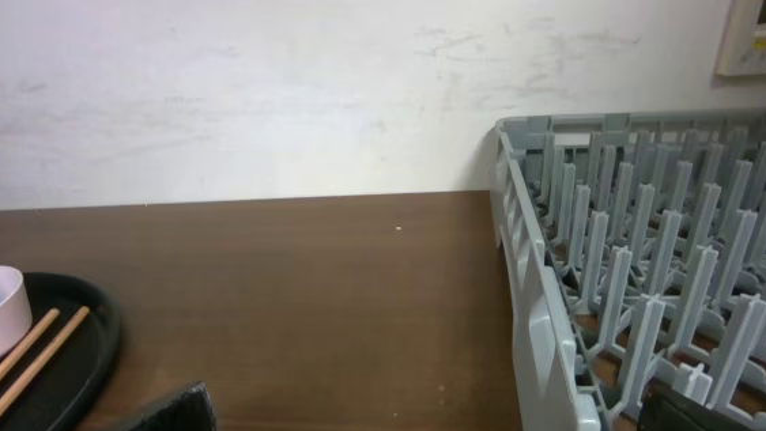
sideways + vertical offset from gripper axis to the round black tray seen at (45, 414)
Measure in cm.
left 26.5 cm, down 16.6 cm
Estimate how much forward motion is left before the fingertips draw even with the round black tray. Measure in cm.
15.6 cm
